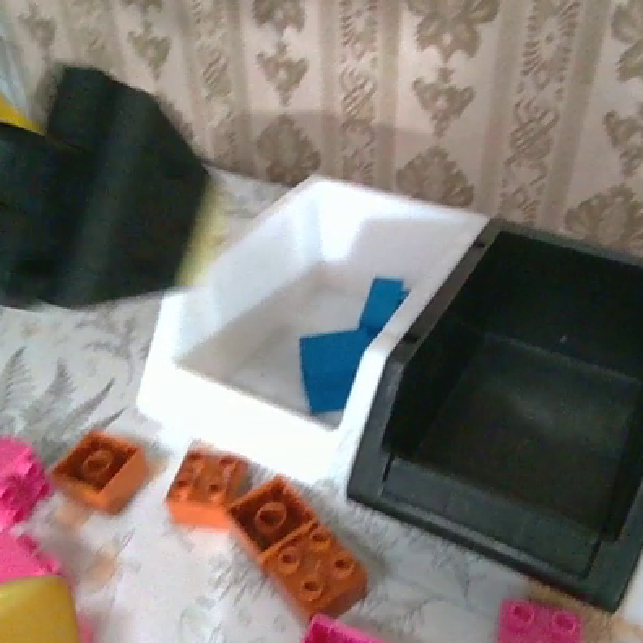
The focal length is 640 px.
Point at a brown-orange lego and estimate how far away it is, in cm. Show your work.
Position in the image: (103, 473)
Opposite edges: (77, 499), (133, 443)
Apparent size = √((133 - 77)² + (499 - 443)²) = 79 px
Actual size ≈ 3.6 cm
Depth = focal length · actual size / apparent size = 640 · 3.6 / 79 = 29.2 cm
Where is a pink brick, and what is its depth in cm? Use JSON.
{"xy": [539, 635], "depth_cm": 24.5}
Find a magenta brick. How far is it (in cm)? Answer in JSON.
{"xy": [2, 486], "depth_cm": 28.7}
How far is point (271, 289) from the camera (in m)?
0.39
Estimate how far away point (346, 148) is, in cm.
53.3
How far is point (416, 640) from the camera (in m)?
0.26
